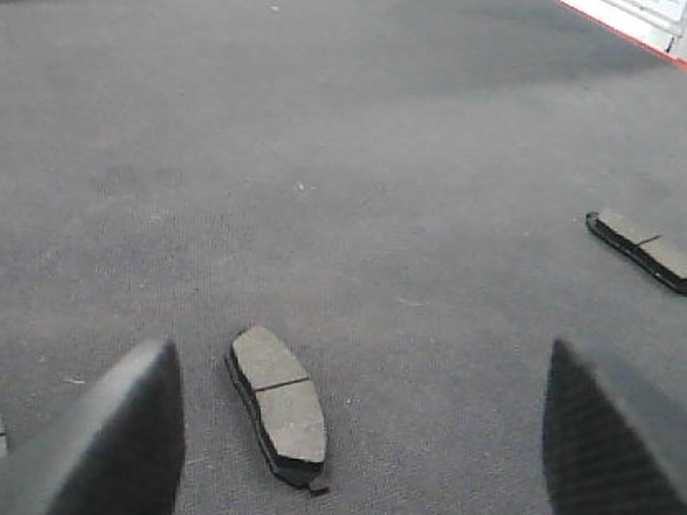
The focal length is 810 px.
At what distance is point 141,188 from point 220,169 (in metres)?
0.069

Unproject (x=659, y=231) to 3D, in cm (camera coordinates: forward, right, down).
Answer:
(66.3, 25.8, -2.1)

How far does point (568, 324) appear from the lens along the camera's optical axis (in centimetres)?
54.5

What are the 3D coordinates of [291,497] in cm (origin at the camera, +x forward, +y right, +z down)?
(40.7, -2.5, 11.5)

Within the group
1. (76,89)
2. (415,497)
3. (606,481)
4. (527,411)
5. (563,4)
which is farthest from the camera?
(563,4)

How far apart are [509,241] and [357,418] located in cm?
22.6

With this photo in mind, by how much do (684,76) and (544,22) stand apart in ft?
0.664

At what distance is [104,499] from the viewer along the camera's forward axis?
0.096 m

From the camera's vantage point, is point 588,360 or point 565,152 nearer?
point 588,360

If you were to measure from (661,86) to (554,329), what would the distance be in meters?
0.531

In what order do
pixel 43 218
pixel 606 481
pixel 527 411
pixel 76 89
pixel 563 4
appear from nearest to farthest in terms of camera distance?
pixel 606 481 → pixel 527 411 → pixel 43 218 → pixel 76 89 → pixel 563 4

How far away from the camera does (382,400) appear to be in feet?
1.527

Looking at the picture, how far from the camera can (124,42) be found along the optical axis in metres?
0.819

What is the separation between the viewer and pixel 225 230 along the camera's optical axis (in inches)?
22.64

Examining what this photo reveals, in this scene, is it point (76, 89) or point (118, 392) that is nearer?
point (118, 392)

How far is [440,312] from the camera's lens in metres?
0.535

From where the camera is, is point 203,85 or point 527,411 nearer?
point 527,411

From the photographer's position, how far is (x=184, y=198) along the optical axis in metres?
0.599

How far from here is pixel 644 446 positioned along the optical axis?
0.092 metres

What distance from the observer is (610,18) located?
3.818 ft

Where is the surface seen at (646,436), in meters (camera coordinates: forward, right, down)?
(0.094, 0.034, 0.020)

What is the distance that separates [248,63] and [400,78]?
0.161 m

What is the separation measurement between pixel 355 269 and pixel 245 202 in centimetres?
10.7
